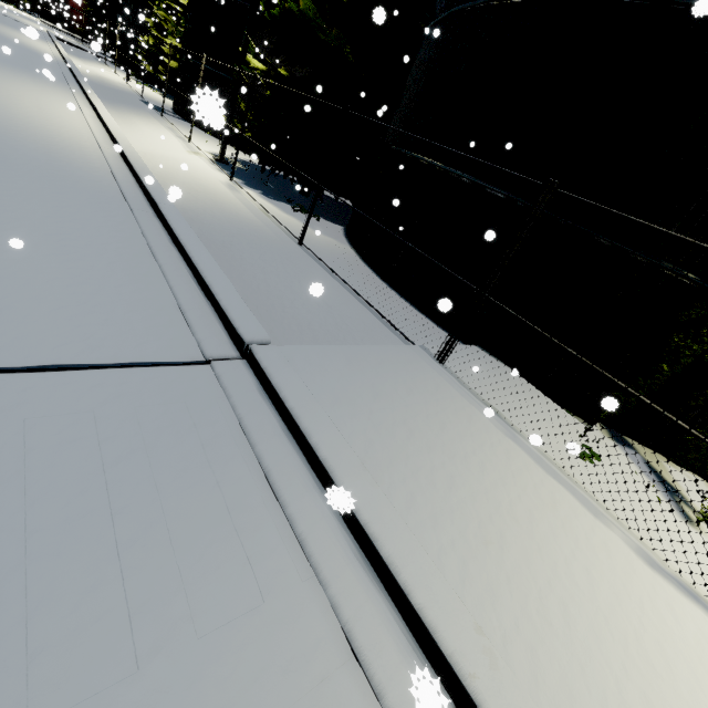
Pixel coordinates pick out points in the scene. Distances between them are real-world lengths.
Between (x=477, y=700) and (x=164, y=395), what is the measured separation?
10.6ft

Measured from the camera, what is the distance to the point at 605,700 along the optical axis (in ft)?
7.73

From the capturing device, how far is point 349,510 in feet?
3.91

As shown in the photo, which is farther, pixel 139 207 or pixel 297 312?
pixel 139 207

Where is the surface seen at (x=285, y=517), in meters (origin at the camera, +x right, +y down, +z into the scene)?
(-0.54, 1.29, 2.80)

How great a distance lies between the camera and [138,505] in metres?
2.42

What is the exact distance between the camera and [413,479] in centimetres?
336

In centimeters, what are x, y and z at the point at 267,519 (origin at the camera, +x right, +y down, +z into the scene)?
(-67, 127, 272)

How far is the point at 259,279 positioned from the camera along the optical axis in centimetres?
664

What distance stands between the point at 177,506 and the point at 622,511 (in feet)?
16.5

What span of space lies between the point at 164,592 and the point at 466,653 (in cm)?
188

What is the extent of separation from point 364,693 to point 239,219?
9.00 meters

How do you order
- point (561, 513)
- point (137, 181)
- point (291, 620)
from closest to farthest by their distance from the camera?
1. point (291, 620)
2. point (561, 513)
3. point (137, 181)

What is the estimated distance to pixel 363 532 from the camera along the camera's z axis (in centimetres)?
272

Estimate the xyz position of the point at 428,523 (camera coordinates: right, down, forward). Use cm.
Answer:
(63, 144, 299)

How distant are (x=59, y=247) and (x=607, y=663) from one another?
7.10 m

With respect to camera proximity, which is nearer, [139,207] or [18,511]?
[18,511]

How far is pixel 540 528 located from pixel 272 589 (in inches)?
105

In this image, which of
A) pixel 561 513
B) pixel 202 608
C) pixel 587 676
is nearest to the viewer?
pixel 202 608

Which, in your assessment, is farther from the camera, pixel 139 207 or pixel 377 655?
pixel 139 207

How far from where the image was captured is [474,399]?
5.31m

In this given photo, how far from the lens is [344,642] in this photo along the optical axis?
2264mm

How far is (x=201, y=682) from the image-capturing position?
72.4 inches
